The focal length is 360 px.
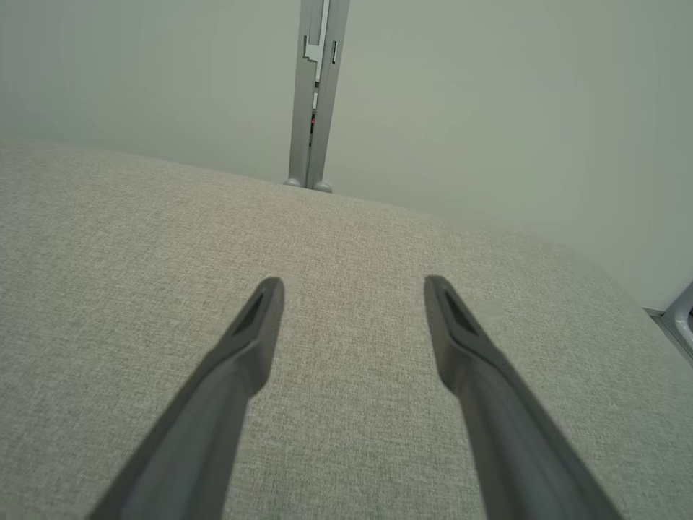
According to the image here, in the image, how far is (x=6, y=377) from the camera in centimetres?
16.2

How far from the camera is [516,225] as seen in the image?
2.218 ft

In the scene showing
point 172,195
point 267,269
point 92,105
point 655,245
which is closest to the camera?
point 267,269

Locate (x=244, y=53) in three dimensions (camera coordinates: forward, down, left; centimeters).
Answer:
(53.7, -31.7, 15.7)

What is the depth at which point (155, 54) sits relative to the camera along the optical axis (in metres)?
0.537

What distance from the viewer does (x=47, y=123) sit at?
1.956 feet

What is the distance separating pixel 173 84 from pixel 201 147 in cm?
10.7

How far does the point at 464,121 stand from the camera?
57.9cm

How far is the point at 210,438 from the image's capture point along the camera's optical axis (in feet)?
0.209

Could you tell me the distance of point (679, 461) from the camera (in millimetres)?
208

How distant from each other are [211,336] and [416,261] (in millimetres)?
180

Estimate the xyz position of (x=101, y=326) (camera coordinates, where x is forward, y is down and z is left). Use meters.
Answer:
(0.193, 0.037, 0.136)

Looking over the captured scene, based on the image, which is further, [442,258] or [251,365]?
[442,258]

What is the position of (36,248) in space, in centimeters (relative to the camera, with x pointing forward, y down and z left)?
(22.9, -0.8, 20.8)

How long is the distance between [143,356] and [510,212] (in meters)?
0.642

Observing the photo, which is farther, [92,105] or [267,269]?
[92,105]

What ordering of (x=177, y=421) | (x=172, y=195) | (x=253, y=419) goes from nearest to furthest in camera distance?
(x=177, y=421) → (x=253, y=419) → (x=172, y=195)

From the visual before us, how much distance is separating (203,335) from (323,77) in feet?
1.613

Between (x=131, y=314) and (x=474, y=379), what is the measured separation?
0.198m

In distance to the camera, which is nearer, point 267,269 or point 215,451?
point 215,451

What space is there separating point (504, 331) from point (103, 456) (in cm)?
24.9

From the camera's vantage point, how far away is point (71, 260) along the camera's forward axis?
22.7cm

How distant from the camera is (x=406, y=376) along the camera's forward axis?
8.28 inches
